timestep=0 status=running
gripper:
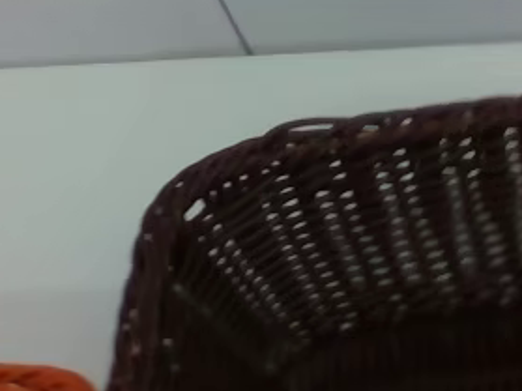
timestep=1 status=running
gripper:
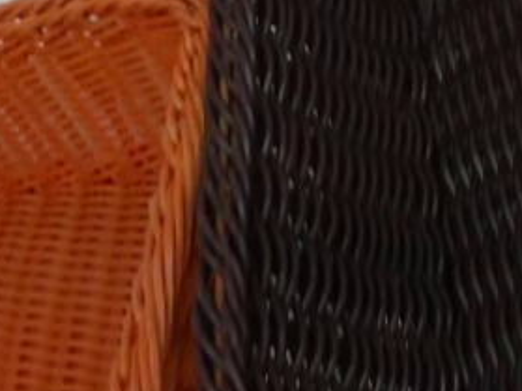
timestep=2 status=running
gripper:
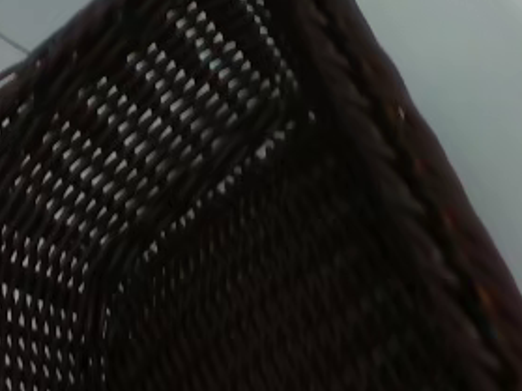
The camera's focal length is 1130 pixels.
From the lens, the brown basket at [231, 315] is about 41.7 cm away.
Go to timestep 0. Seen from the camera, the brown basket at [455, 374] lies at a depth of 43.5 cm.
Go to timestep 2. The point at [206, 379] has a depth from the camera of 40.9 cm.
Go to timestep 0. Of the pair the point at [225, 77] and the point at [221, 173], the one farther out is the point at [225, 77].
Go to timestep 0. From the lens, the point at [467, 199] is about 41.7 cm away.
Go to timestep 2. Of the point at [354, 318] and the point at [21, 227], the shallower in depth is the point at [354, 318].
